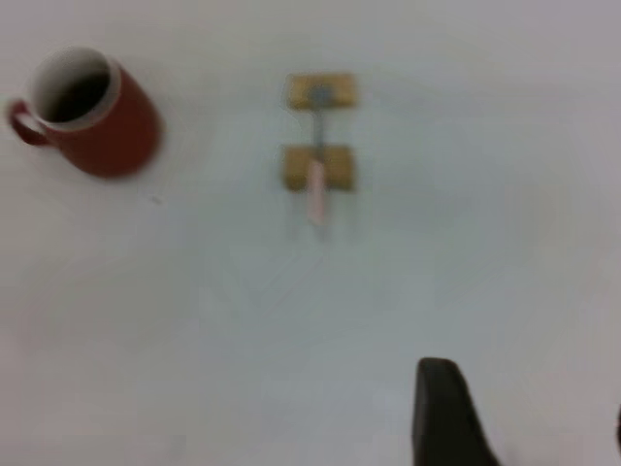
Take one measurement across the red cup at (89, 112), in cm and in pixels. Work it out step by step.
Actual size ≈ 9.5 cm
Edges: (67, 158), (115, 62)
Size in the image = √((115 − 67)² + (158 − 62)²) = 107 px
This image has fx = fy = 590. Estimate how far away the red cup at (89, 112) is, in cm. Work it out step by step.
Depth = focal length × actual size ÷ size in the image = 590 × 9.5 ÷ 107 = 52.4 cm
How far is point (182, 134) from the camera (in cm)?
57.6
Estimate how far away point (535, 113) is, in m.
0.541
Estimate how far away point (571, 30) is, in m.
0.573
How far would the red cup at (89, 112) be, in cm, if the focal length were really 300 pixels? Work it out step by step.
Depth = focal length × actual size ÷ size in the image = 300 × 9.5 ÷ 107 = 26.6 cm
